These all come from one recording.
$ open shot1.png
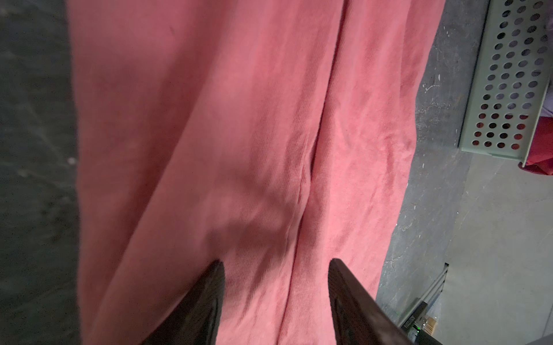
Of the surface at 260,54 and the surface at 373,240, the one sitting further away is the surface at 373,240.
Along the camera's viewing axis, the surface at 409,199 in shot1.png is 25 cm out.
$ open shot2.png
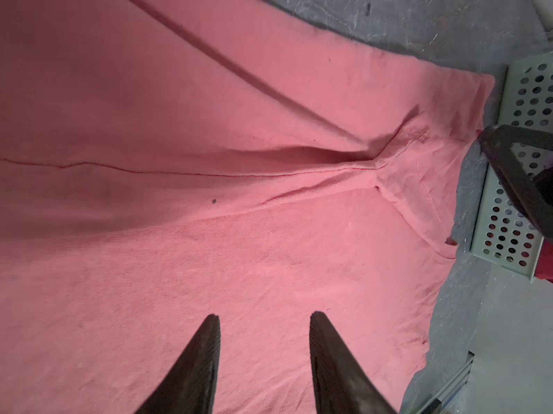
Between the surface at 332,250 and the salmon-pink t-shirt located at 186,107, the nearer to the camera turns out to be the salmon-pink t-shirt located at 186,107.
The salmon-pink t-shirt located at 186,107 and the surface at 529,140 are 23 cm apart.
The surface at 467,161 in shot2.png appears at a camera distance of 36 cm.
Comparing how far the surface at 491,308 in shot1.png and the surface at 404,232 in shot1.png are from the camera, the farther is the surface at 491,308 in shot1.png.
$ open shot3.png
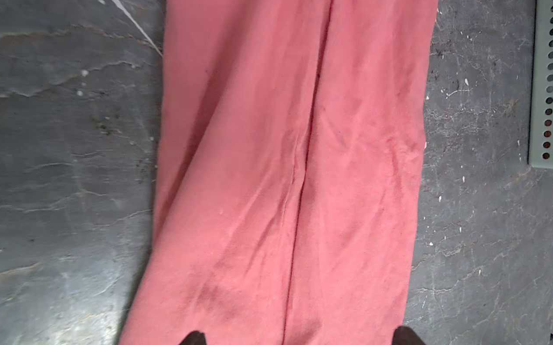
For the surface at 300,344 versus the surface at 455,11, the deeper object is the surface at 455,11.
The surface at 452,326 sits 33 cm from the camera.
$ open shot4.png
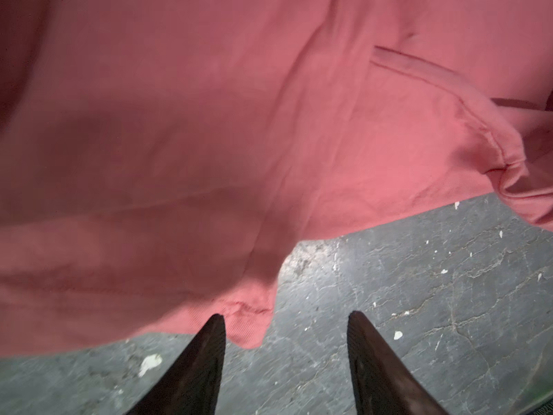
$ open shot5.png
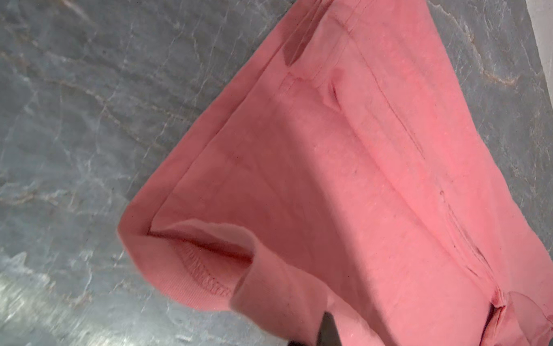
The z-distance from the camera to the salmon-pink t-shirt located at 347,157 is 21 cm.
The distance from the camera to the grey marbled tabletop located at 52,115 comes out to 15 cm.
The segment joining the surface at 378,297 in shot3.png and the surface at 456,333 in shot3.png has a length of 17 cm.
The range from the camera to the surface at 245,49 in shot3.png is 19 cm.
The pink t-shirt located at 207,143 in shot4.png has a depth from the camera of 10 cm.
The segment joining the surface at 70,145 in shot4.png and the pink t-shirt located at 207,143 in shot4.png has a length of 5 cm.
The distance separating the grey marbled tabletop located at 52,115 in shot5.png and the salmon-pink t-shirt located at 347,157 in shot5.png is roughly 17 cm.
